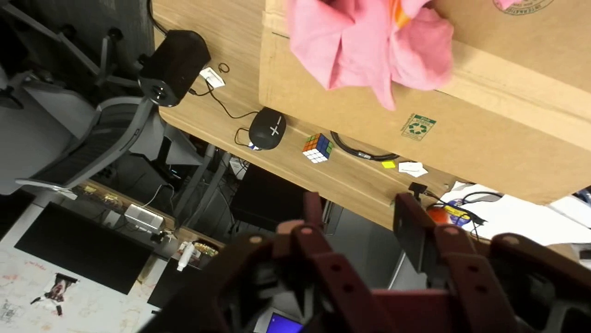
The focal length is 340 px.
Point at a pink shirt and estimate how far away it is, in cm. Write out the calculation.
Pixel: (365, 50)
Edge pixels: (294, 55), (452, 55)
Apparent size = 452 - 294 = 158 px
Physical size: about 16.5 cm
Distance from the camera = focal length * physical size / apparent size = 340 * 16.5 / 158 = 35.5 cm
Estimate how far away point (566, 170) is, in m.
0.437
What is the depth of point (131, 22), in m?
2.004
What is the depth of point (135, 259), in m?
2.785
